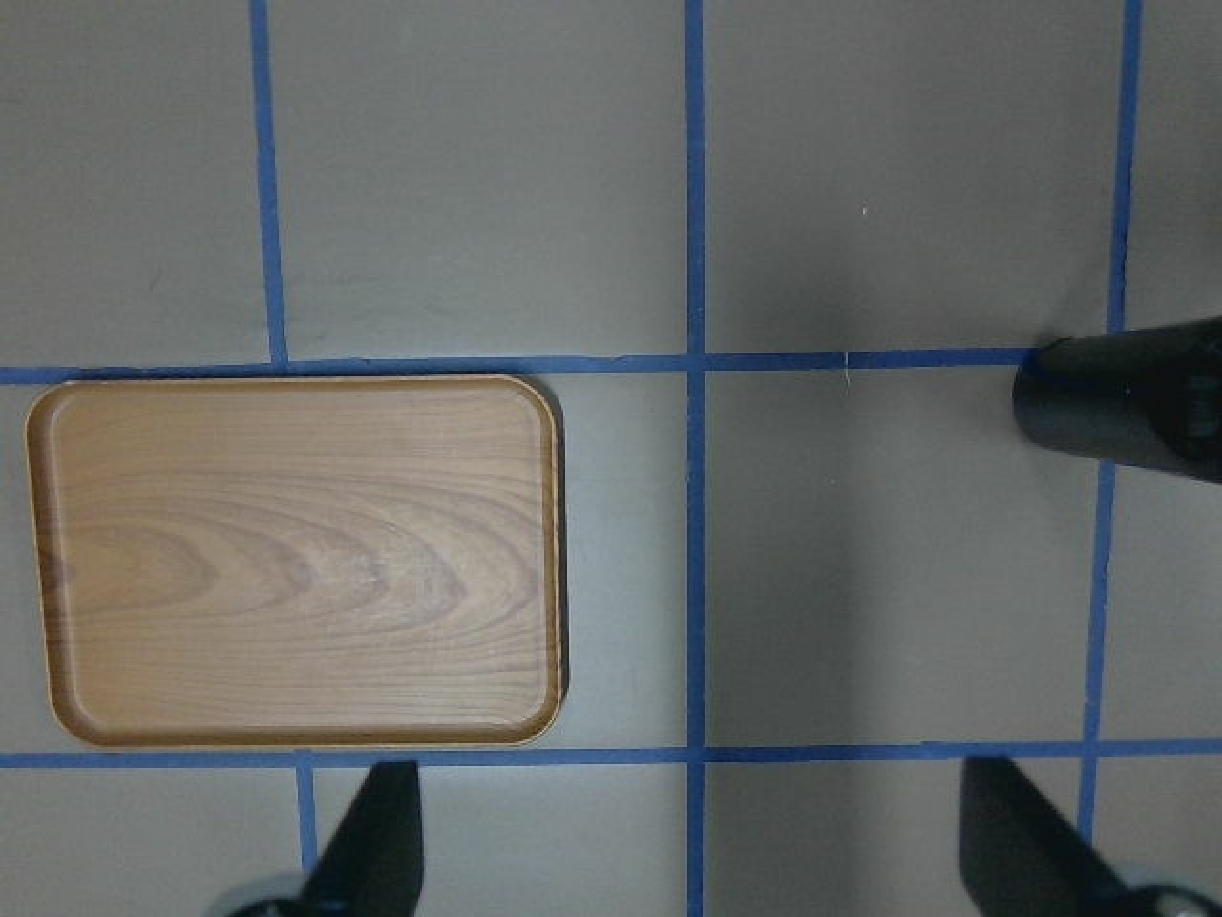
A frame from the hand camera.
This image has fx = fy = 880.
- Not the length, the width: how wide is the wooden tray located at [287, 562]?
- Approx. 311 mm.
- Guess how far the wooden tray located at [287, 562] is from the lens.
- Approx. 528 mm.
